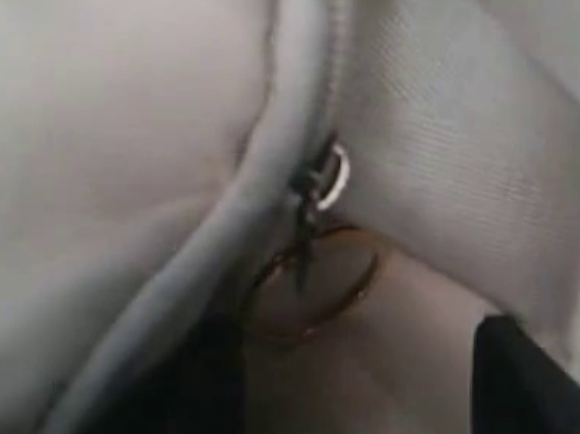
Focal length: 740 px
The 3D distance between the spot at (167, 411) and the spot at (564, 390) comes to 47 millimeters.
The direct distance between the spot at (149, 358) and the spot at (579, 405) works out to 53 millimeters.
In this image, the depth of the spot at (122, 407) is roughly 90 millimeters.
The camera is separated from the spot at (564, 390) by 91 millimeters.
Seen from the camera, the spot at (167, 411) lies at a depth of 89 millimeters.
